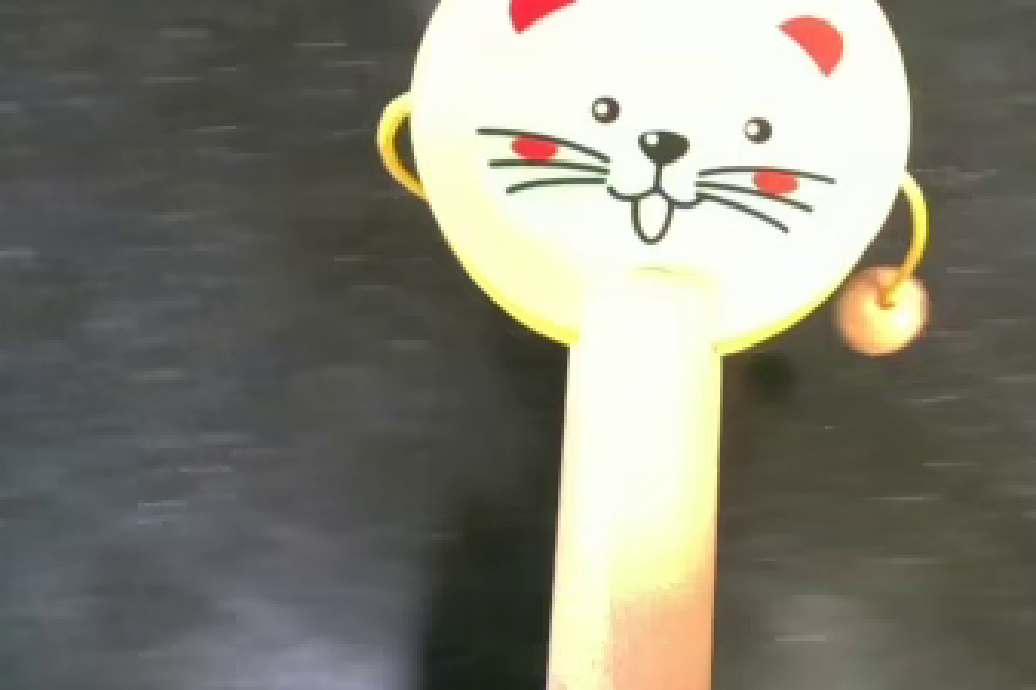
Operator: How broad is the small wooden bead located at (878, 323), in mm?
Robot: Maybe 15 millimeters.
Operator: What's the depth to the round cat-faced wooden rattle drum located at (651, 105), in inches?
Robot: Looks like 3.9 inches.
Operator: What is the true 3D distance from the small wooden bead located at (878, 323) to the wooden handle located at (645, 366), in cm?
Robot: It's about 8.8 centimeters.
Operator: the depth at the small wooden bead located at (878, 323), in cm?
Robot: I'd estimate 17.1 centimeters.
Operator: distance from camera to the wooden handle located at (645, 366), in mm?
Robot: Roughly 93 millimeters.
